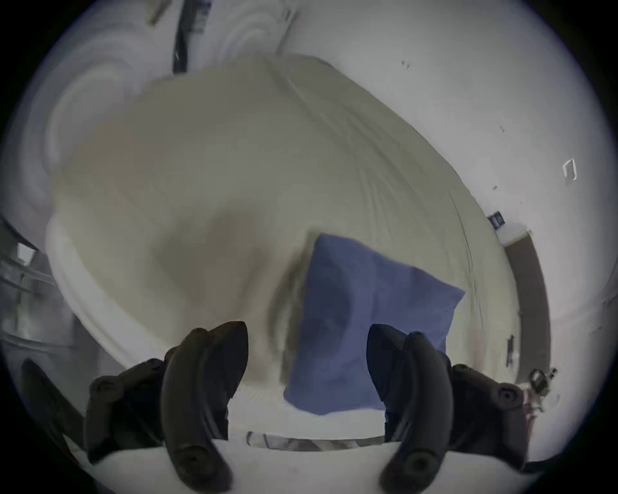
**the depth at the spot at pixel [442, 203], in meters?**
0.434 m

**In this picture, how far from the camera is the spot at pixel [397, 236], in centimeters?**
27.8 cm

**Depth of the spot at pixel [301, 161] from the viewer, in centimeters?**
24.9 cm

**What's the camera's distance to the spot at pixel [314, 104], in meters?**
0.341 m

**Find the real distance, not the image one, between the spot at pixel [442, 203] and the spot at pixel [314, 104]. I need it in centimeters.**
43.8 cm

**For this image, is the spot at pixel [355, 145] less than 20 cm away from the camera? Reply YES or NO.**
NO

